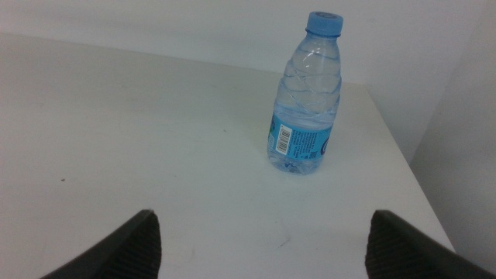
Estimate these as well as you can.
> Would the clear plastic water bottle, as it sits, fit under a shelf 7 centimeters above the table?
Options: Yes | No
No
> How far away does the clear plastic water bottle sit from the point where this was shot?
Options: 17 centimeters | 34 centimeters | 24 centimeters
34 centimeters
